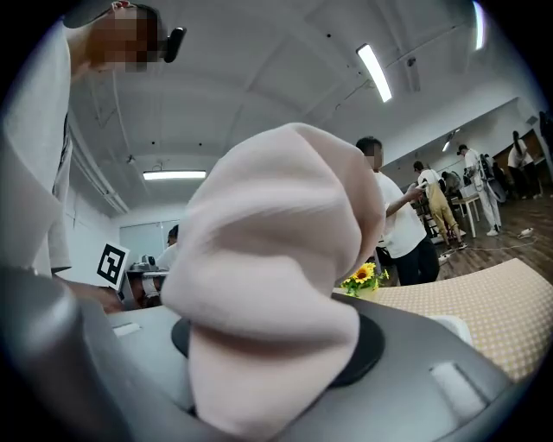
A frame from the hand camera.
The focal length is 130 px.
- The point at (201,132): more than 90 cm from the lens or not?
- yes
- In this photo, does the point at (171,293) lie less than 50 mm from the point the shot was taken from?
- no
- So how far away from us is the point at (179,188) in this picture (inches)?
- approximately 117.6 in
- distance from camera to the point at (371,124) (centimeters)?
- approximately 243.1 cm
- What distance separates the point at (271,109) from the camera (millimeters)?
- approximately 2168 mm
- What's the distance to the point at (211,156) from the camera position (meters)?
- approximately 2.849 m
